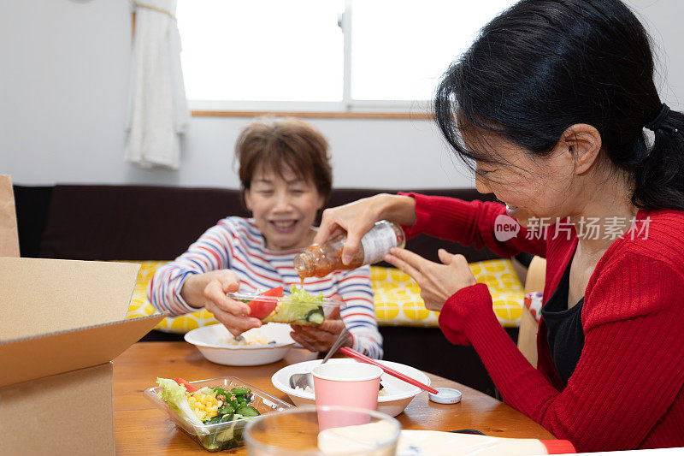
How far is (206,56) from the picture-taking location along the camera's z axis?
11.0ft

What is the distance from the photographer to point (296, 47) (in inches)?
132

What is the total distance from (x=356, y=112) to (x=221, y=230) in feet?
5.79

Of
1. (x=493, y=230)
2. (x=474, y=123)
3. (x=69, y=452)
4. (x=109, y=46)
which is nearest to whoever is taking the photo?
(x=69, y=452)

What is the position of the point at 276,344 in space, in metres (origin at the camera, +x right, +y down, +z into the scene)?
(-0.12, 0.22, 1.11)

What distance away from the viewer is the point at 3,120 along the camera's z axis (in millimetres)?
3273

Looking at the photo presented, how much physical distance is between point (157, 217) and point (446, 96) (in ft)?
7.08

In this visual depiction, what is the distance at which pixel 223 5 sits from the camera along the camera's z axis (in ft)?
10.8

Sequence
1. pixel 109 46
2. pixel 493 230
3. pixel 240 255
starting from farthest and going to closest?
pixel 109 46 → pixel 240 255 → pixel 493 230

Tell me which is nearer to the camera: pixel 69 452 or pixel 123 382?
pixel 69 452

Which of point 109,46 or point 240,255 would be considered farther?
point 109,46

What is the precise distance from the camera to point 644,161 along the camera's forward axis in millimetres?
911

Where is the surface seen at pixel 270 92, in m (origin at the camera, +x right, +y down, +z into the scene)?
(-0.41, -0.77, 3.37)

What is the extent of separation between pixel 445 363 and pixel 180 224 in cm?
138

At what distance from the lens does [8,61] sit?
323 centimetres

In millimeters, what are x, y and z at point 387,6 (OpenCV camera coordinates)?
(259, -1254, 3338)

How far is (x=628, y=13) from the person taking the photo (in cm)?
87

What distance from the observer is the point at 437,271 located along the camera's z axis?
1061 mm

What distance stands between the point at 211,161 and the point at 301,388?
257 cm

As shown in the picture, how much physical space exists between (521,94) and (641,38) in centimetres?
21

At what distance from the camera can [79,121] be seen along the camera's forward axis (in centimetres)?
328

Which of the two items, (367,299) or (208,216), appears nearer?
(367,299)

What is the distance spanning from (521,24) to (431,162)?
8.07 feet
